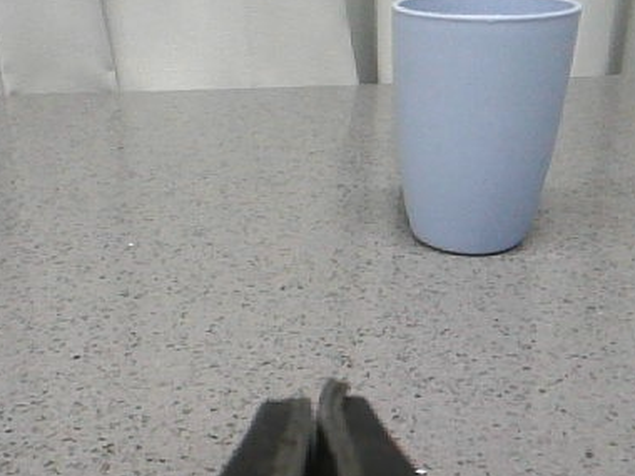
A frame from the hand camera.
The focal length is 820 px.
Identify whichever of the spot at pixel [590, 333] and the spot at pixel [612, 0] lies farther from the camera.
the spot at pixel [612, 0]
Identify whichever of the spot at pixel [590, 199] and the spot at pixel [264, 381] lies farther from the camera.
the spot at pixel [590, 199]
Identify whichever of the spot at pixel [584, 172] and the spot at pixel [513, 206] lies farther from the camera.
the spot at pixel [584, 172]
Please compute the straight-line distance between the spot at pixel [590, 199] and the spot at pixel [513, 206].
about 0.094 m
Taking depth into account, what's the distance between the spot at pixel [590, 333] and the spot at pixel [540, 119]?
about 0.091 m
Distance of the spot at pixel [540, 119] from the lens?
about 0.338 m
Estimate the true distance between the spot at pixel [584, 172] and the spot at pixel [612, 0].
about 0.281 m
